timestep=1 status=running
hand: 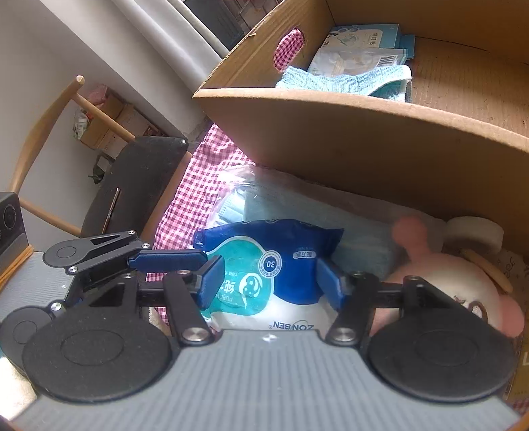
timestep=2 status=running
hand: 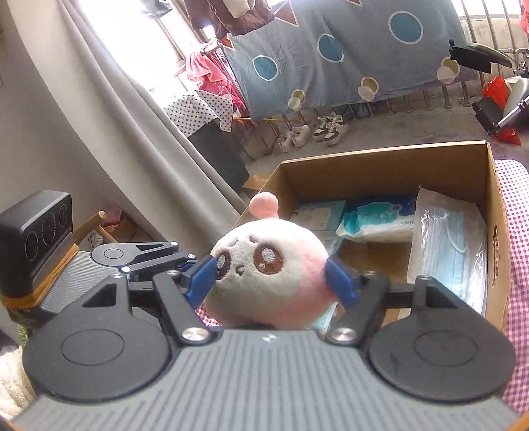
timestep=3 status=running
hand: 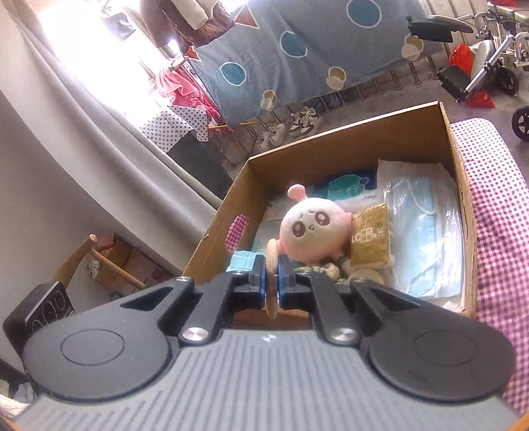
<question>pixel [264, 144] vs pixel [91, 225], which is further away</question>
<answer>pixel [264, 144]</answer>
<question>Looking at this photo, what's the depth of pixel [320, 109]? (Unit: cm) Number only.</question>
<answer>179.1</answer>
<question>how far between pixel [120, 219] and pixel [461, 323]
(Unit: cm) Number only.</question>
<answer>142.0</answer>
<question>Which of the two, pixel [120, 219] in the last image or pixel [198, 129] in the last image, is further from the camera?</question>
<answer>pixel [198, 129] in the last image</answer>
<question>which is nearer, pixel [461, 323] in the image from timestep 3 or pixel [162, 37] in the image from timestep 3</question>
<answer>pixel [461, 323] in the image from timestep 3</answer>
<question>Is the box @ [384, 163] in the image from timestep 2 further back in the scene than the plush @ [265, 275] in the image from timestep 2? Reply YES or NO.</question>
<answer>YES.</answer>
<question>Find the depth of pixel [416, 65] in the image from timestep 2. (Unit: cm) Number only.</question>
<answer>115.4</answer>
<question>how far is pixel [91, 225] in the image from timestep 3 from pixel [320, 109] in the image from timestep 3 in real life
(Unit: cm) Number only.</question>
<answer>188.1</answer>
